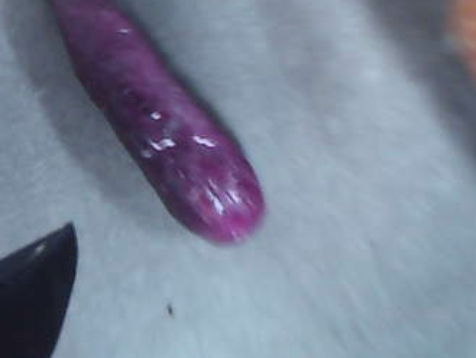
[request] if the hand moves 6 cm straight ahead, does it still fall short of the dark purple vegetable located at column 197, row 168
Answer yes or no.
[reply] Yes.
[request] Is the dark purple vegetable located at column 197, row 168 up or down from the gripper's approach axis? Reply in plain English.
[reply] It's down.
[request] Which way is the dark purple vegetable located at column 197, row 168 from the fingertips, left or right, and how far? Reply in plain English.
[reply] It's 4.3 cm to the left.
